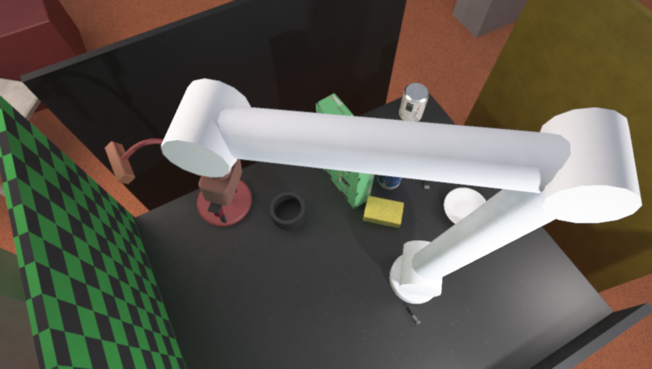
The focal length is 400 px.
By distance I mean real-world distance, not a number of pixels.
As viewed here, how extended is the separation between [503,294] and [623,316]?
0.840 ft

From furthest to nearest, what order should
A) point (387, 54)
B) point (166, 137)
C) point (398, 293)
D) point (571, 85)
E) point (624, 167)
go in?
point (387, 54), point (571, 85), point (398, 293), point (166, 137), point (624, 167)

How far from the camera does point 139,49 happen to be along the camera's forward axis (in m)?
0.936

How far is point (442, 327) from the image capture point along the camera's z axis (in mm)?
1001

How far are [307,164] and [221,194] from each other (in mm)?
217

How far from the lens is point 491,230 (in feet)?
2.079

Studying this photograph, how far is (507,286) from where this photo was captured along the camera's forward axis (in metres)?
1.047

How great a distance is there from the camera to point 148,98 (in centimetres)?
106.1

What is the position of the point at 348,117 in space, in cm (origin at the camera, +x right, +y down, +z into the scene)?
(3.0, -8.9, 53.1)

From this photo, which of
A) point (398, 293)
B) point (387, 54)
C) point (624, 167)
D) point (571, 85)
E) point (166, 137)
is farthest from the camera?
point (387, 54)

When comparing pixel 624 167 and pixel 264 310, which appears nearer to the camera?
pixel 624 167

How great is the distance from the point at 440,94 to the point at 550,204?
1728mm

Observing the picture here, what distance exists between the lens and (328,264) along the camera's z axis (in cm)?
107.4

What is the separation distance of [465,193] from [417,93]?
326mm

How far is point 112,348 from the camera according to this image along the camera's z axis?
2.111 ft

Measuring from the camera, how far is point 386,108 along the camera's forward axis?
4.302ft

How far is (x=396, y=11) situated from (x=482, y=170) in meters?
0.943

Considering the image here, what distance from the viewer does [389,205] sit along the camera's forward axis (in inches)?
43.81

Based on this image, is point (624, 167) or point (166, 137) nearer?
point (624, 167)

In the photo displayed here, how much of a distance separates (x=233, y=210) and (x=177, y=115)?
599mm

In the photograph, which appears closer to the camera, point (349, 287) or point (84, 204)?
point (84, 204)

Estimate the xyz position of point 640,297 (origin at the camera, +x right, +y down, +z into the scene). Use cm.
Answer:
(127.0, 45.7, 162.6)

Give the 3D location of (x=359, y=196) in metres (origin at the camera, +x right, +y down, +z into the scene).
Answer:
(0.090, 0.032, 1.089)
